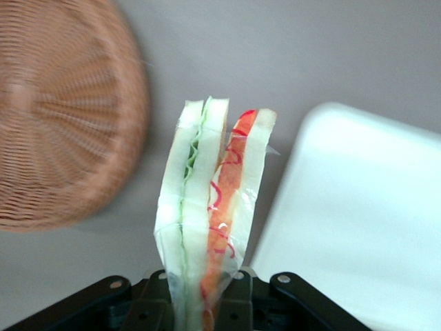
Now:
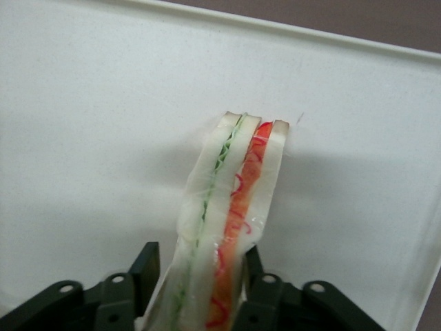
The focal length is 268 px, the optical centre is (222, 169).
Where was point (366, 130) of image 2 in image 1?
out of view
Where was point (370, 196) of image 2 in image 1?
out of view
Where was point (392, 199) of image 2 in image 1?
out of view
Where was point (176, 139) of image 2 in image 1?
[399, 208]
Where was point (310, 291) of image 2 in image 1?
on the gripper
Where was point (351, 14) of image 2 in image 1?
out of view
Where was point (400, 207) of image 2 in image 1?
out of view
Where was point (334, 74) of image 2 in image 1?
out of view
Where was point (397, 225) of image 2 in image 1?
out of view
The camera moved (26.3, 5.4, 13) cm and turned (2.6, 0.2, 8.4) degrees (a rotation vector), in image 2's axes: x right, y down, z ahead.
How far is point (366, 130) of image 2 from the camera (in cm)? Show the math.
In image 1: out of view, so can't triangulate
Estimated depth ≈ 20.5 cm
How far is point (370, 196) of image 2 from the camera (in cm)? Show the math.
In image 1: out of view, so can't triangulate
Estimated depth ≈ 21.7 cm
